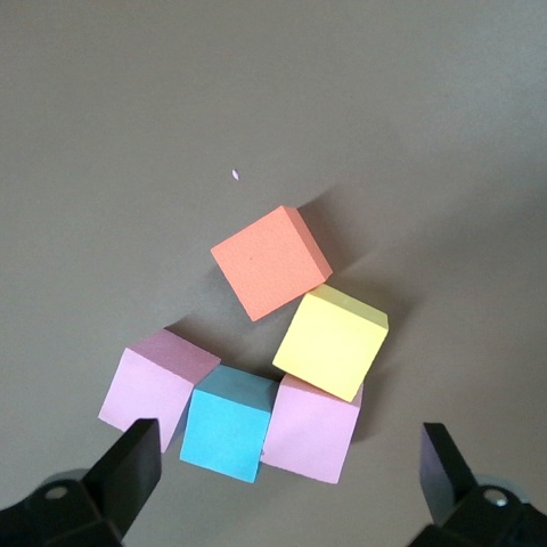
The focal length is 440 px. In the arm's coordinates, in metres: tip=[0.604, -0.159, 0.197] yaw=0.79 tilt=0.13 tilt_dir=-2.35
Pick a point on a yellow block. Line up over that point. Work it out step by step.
Yellow block: at (336, 333)
Spot straight below the gripper: (332, 349)
Offset right in the image ~ 0.004 m
Offset up in the image ~ 0.012 m
Image right, in the arm's axes = (cos(yaw), sin(yaw)) = (cos(0.79), sin(0.79)) = (0.704, 0.710)
Image up, in the arm's axes = (-sin(yaw), cos(yaw)) = (-0.710, 0.704)
Move = offset right * image right + offset up * image up = 0.004 * (0.704, 0.710) + 0.012 * (-0.710, 0.704) = (-0.006, 0.011) m
New position = tip + move = (0.604, -0.159) + (-0.006, 0.011) = (0.598, -0.148) m
Distance to move = sqrt((-0.006)**2 + 0.011**2) = 0.013 m
Lined up before the move (within 0.02 m)? 0.013 < 0.02, so yes
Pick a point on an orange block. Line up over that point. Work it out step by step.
Orange block: at (271, 262)
Spot straight below the gripper: (332, 349)
Offset right in the image ~ -0.039 m
Offset up in the image ~ 0.061 m
Image right, in the arm's axes = (cos(yaw), sin(yaw)) = (cos(0.79), sin(0.79)) = (0.704, 0.710)
Image up, in the arm's axes = (-sin(yaw), cos(yaw)) = (-0.710, 0.704)
Move = offset right * image right + offset up * image up = -0.039 * (0.704, 0.710) + 0.061 * (-0.710, 0.704) = (-0.071, 0.015) m
New position = tip + move = (0.604, -0.159) + (-0.071, 0.015) = (0.533, -0.144) m
Distance to move = sqrt((-0.071)**2 + 0.015**2) = 0.073 m
Lined up before the move (within 0.02 m)? 0.073 >= 0.02, so no
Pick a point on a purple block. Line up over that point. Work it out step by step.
Purple block: at (160, 370)
Spot straight below the gripper: (332, 349)
Offset right in the image ~ -0.129 m
Offset up in the image ~ -0.018 m
Image right, in the arm's axes = (cos(yaw), sin(yaw)) = (cos(0.79), sin(0.79)) = (0.704, 0.710)
Image up, in the arm's axes = (-sin(yaw), cos(yaw)) = (-0.710, 0.704)
Move = offset right * image right + offset up * image up = -0.129 * (0.704, 0.710) + (-0.018) * (-0.710, 0.704) = (-0.078, -0.104) m
New position = tip + move = (0.604, -0.159) + (-0.078, -0.104) = (0.526, -0.263) m
Distance to move = sqrt((-0.078)**2 + (-0.104)**2) = 0.130 m
Lined up before the move (within 0.02 m)? 0.130 >= 0.02, so no
